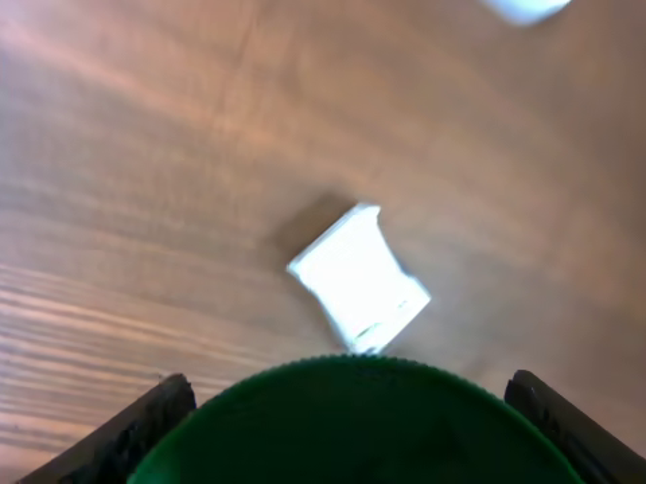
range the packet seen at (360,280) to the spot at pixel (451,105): 0.18 metres
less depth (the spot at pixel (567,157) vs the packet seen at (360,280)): The packet seen at (360,280)
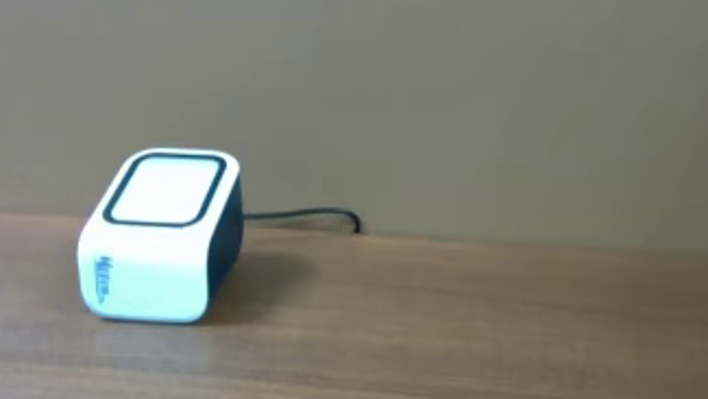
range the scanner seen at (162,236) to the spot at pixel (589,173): 0.34 metres
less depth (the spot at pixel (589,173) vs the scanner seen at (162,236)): The scanner seen at (162,236)
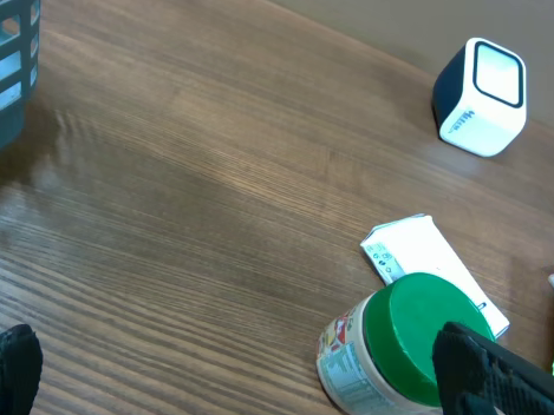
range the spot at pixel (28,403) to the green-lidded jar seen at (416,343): 0.17 metres
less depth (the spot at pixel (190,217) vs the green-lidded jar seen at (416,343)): The green-lidded jar seen at (416,343)
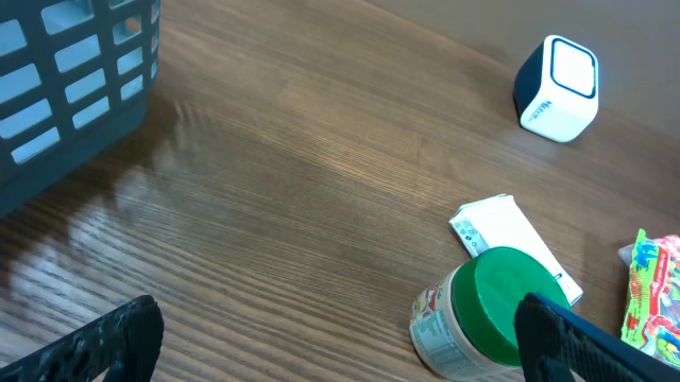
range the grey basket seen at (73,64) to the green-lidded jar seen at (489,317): 0.26 metres
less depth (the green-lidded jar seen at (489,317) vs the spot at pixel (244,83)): The green-lidded jar seen at (489,317)
